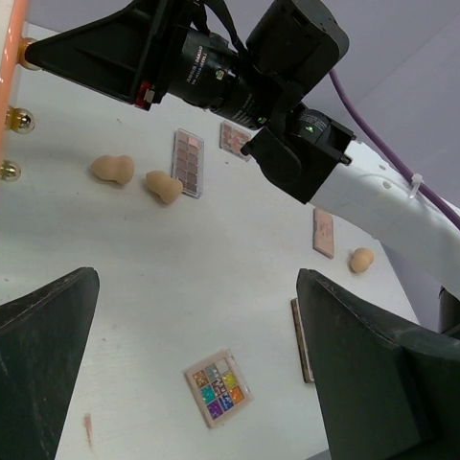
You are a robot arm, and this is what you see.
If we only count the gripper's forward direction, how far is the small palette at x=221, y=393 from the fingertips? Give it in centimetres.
6.0 centimeters
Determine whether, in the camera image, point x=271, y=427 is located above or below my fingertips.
below
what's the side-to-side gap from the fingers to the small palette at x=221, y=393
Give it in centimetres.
right: 2.0 centimeters
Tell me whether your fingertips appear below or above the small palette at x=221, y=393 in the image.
above
